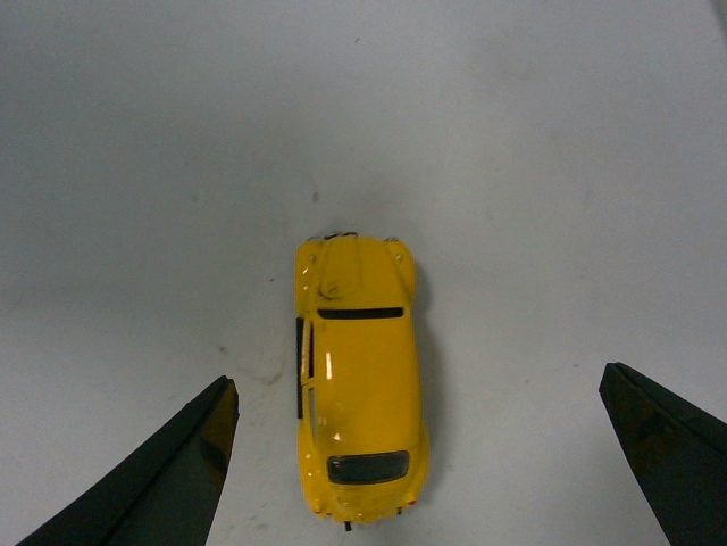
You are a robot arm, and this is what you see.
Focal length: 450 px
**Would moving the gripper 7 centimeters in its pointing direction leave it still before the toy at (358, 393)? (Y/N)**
N

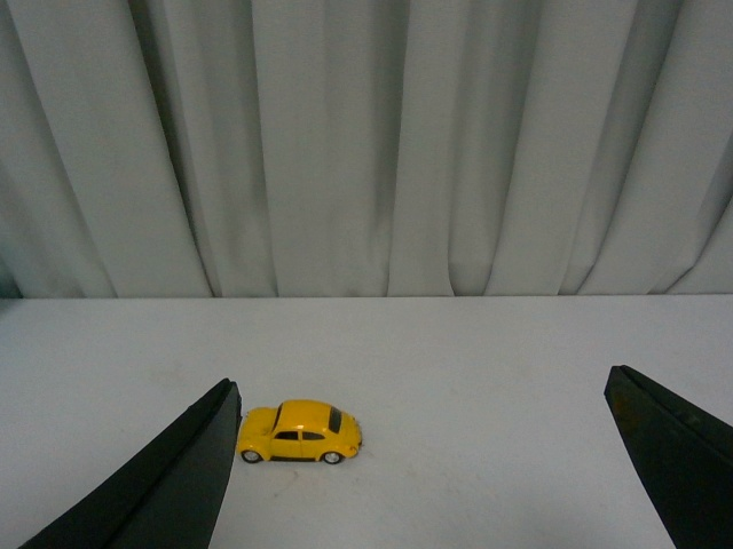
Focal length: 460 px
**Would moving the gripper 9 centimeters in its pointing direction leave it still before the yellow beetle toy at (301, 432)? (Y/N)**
Y

